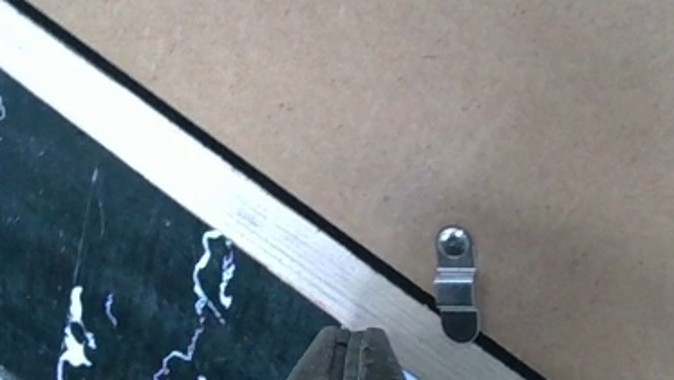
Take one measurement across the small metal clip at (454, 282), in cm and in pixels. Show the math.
True size: about 2.2 cm
Opposite edges: (452, 226), (458, 340)
Size in the image = sqrt((458 - 452)^2 + (340 - 226)^2) = 114 px
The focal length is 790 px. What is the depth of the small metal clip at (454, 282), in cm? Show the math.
Distance from the camera = focal length * true size / size in the image = 790 * 2.2 / 114 = 15.2 cm
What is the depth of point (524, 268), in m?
0.146
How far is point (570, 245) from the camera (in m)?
0.142
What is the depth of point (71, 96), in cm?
17.1
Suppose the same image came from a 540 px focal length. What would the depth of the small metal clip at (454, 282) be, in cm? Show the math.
Distance from the camera = focal length * true size / size in the image = 540 * 2.2 / 114 = 10.4 cm
